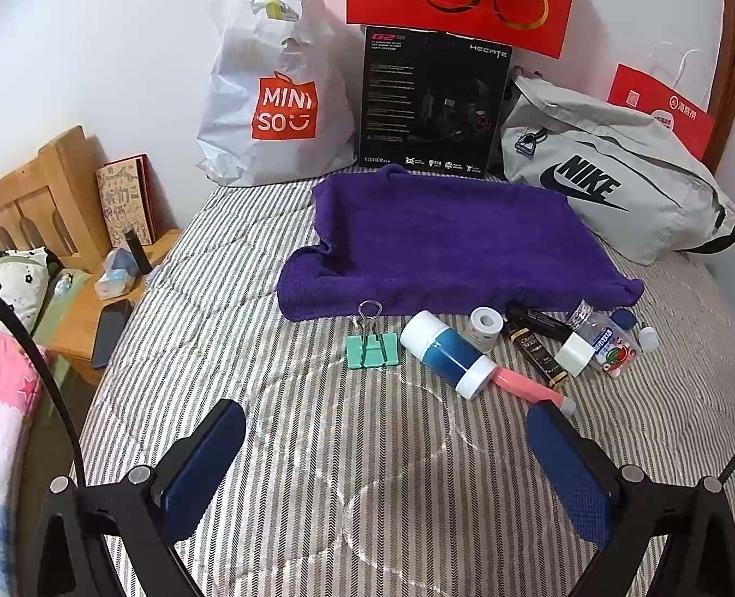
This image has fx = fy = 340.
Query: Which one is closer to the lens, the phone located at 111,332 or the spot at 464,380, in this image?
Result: The spot at 464,380 is the nearer one.
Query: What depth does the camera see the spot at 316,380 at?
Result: Roughly 25.9 cm.
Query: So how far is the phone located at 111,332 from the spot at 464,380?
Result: About 58.4 cm.
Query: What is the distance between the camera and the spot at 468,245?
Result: The depth is 37.3 cm.
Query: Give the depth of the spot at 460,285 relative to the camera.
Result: The camera is 28.4 cm from the spot at 460,285.
